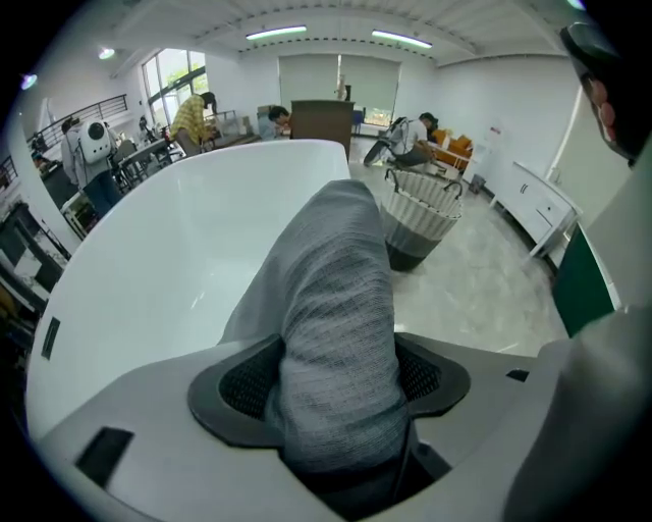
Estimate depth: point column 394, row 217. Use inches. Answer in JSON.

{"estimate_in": 25.5}

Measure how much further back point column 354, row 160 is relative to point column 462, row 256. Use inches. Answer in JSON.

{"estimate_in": 46.9}

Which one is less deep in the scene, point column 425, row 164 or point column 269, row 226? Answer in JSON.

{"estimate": "point column 269, row 226"}

